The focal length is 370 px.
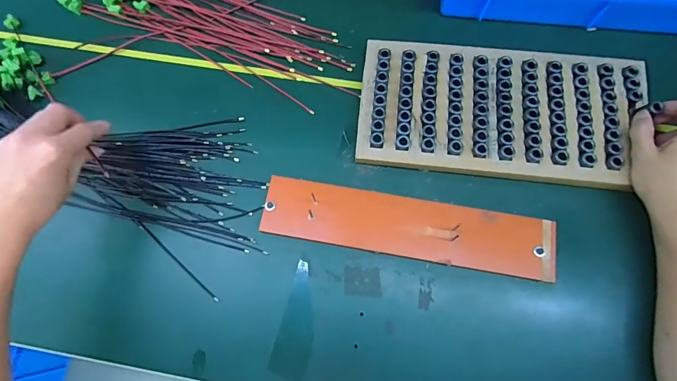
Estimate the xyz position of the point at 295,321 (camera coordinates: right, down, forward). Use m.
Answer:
(-0.049, 0.148, 0.422)

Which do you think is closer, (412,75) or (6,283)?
(6,283)

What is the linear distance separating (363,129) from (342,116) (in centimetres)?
4.0

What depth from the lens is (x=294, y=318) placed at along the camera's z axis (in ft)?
1.386

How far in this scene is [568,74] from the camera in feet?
1.495

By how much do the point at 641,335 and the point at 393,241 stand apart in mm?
279

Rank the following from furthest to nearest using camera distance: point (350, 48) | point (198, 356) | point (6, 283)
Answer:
point (350, 48), point (198, 356), point (6, 283)

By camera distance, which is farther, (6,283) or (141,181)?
(141,181)

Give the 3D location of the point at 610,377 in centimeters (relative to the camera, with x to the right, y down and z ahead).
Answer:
(28.6, 19.7, 39.2)

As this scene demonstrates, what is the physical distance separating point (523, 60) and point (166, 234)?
0.493m

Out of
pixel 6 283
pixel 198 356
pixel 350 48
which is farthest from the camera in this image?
pixel 350 48

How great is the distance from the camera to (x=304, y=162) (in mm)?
477

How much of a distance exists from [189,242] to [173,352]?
12.2 cm

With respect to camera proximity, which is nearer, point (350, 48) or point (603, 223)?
point (603, 223)

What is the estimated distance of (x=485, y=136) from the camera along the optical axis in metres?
0.439

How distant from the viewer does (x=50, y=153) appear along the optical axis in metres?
0.348

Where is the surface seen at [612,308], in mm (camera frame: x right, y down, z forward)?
(298, 128, 405)

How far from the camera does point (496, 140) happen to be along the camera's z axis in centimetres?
45.0

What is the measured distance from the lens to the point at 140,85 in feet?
1.671

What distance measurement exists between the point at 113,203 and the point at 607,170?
590 mm

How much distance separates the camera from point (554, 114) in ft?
1.465

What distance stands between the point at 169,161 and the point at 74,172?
0.106 metres

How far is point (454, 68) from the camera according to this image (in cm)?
47.4
